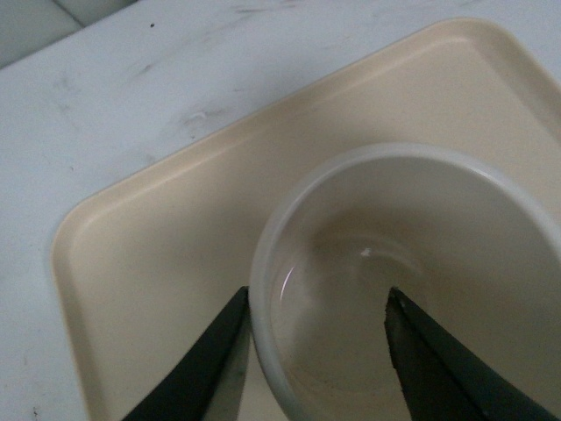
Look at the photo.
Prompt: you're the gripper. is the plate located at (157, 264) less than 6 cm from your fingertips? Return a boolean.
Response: false

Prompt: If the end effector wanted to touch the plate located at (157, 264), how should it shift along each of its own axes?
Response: left 7.9 cm, down 5.4 cm, forward 8.1 cm

